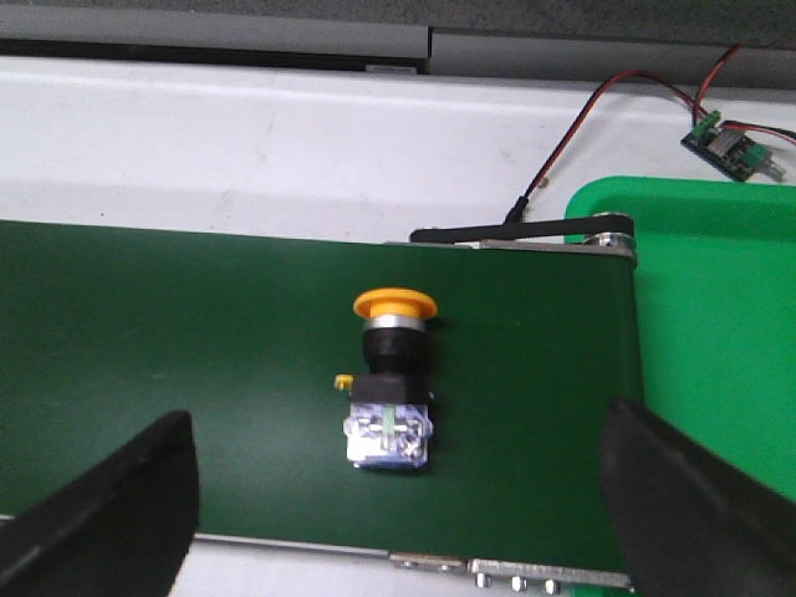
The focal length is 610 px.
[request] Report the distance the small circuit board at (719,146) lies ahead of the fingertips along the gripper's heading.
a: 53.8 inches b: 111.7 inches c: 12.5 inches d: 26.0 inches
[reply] c
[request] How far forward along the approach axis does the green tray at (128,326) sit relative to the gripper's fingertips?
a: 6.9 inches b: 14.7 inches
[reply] a
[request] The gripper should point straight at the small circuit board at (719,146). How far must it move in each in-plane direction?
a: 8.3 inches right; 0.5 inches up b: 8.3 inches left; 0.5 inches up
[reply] a
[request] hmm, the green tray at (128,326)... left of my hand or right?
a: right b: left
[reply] b
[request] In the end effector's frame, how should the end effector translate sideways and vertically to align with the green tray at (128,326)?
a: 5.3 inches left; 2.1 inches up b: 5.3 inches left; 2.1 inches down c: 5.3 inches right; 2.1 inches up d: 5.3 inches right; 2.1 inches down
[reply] b
